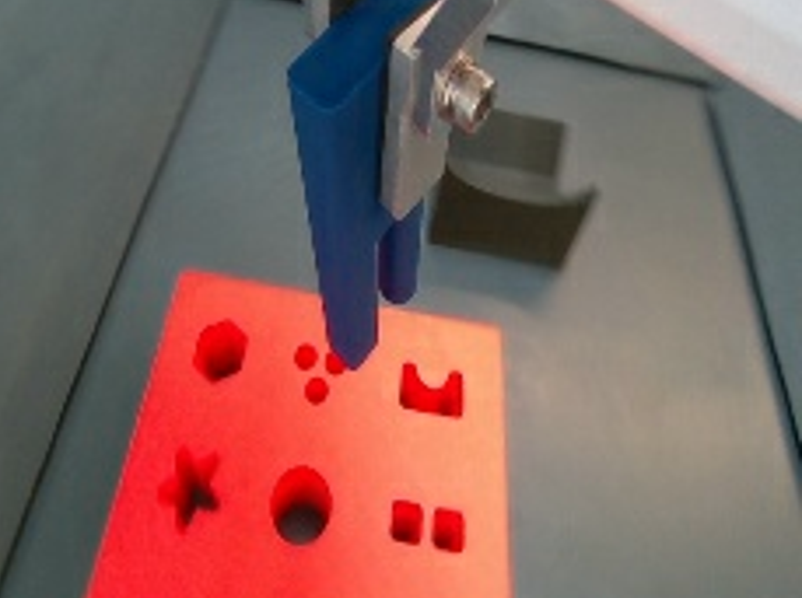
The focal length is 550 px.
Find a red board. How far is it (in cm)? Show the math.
Pixel: (246, 417)
Edges: (120, 489), (506, 489)
Size in the image = 506 - 120 = 386 px
True size ≈ 22.9 cm
Distance from the camera = focal length * true size / size in the image = 550 * 22.9 / 386 = 32.6 cm
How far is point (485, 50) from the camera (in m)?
0.60
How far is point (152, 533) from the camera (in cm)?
31.1
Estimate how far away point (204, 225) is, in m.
0.47
